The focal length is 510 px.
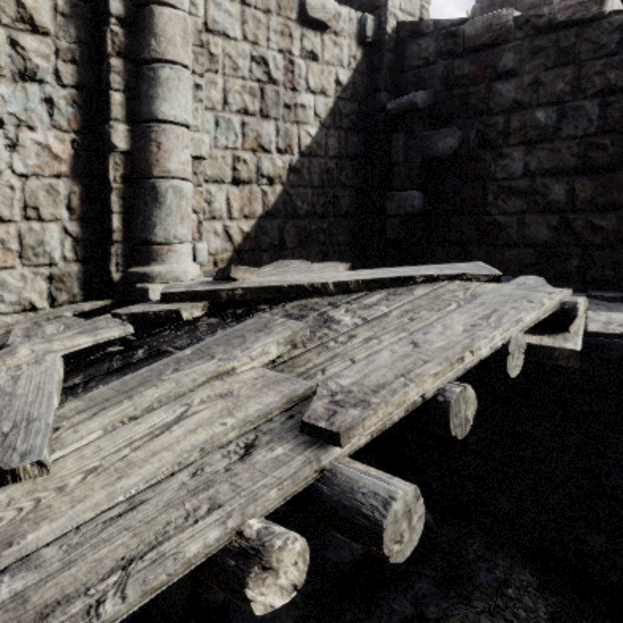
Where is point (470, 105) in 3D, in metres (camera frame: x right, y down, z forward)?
(2.33, -3.13, 8.19)

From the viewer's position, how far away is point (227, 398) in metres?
2.69

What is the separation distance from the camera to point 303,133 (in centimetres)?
796

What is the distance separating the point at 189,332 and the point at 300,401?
1.73m

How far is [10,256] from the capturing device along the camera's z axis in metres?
4.89

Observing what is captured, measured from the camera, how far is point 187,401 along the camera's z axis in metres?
2.67

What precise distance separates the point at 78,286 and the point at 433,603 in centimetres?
624

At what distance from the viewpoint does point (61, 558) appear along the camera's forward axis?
5.49ft

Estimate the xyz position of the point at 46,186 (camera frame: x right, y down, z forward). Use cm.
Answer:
(-286, -135, 510)

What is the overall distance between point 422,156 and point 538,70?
1813 mm

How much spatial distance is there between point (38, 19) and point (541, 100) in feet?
21.2

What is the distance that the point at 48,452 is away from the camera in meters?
2.21

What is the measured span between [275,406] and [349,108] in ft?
23.7

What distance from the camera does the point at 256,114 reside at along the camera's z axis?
284 inches

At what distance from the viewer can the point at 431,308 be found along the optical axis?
4176mm

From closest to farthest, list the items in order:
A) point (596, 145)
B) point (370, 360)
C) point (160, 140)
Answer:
1. point (370, 360)
2. point (160, 140)
3. point (596, 145)

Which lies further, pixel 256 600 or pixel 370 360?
pixel 370 360

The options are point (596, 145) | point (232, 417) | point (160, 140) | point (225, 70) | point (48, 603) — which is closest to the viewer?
point (48, 603)

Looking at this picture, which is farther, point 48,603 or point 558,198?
point 558,198

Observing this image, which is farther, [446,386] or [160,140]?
[160,140]

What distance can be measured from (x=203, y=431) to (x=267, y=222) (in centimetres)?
553

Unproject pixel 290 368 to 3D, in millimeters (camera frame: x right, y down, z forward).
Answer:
(-149, 360, 3208)

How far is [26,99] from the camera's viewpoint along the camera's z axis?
4.86m
